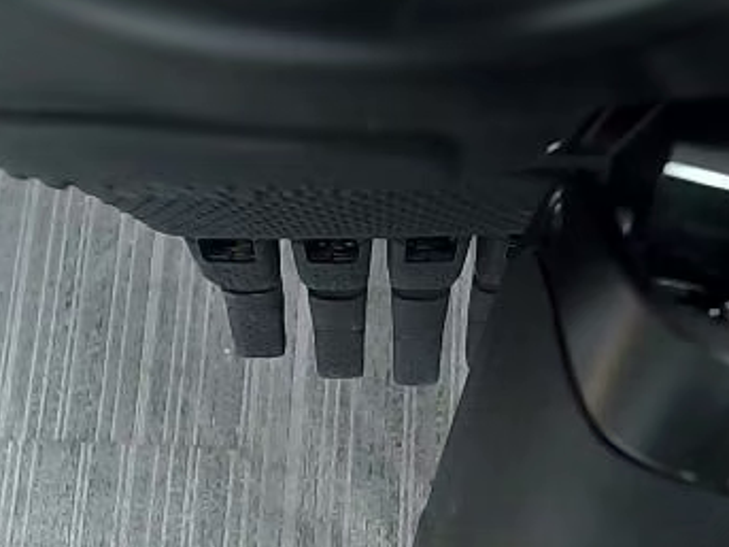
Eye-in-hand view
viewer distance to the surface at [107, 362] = 567 mm
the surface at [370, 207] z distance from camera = 86 mm
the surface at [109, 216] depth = 601 mm
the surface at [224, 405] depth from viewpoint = 545 mm
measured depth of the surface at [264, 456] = 530 mm
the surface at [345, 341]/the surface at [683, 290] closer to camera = the surface at [683, 290]
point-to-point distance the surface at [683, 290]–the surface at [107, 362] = 572 mm
